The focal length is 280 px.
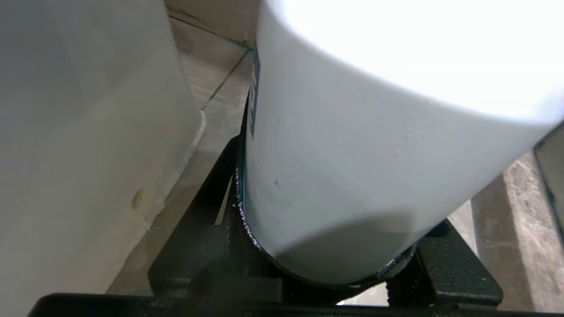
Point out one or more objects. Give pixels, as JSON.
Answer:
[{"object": "white cylindrical bottle", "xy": [352, 154]}]

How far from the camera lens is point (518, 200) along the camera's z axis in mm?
271

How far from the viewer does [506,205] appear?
27.6 cm

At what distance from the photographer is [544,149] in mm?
274

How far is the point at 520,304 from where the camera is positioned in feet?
0.752

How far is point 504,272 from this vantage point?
24.8 cm
